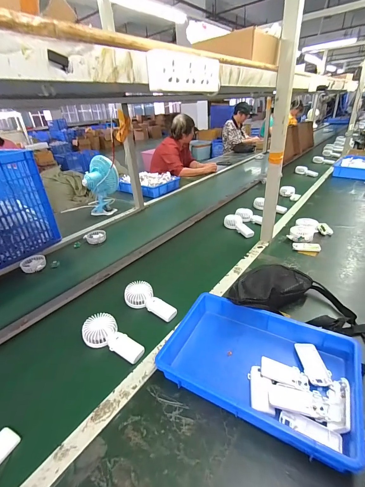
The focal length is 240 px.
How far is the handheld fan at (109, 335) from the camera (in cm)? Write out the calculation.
Edges: (82, 325), (144, 351)
True span ≈ 17.4 cm
Span in the image = √((144 - 82)² + (351 - 325)²) = 67 px
Distance from the camera = focal length · true span / span in the image = 240 · 17.4 / 67 = 62.3 cm
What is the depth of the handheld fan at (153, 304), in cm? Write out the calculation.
Edges: (124, 289), (177, 310)
True span ≈ 17.1 cm
Span in the image = √((177 - 124)² + (310 - 289)²) = 57 px
Distance from the camera = focal length · true span / span in the image = 240 · 17.1 / 57 = 72.0 cm
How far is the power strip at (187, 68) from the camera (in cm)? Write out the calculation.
Edges: (147, 70), (219, 70)
True span ≈ 12.5 cm
Span in the image = 219 - 147 = 72 px
Distance from the camera = focal length · true span / span in the image = 240 · 12.5 / 72 = 41.7 cm
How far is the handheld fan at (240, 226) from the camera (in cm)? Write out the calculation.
Edges: (224, 217), (254, 233)
True span ≈ 15.9 cm
Span in the image = √((254 - 224)² + (233 - 217)²) = 34 px
Distance from the camera = focal length · true span / span in the image = 240 · 15.9 / 34 = 112.2 cm
